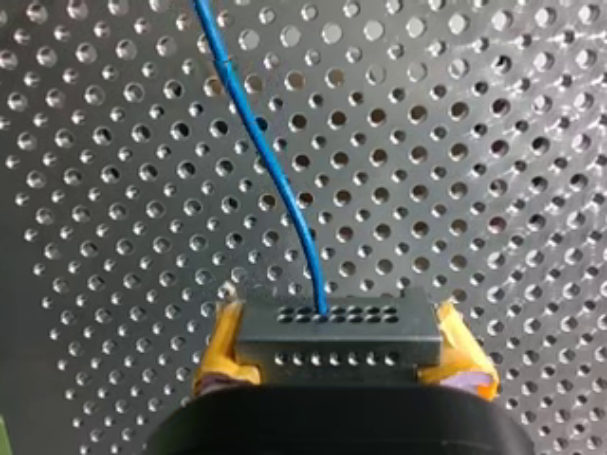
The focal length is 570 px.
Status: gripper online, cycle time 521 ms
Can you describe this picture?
A blue cable runs down into a grey block with rows of holes, which sits between two yellow-orange gripper fingers in front of a perforated metal surface.
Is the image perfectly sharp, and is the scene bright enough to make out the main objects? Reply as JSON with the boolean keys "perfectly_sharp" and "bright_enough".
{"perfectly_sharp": false, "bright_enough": true}
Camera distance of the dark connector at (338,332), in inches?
4.5 in
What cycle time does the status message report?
The reported cycle time is 521 ms.
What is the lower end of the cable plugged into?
A grey block with holes
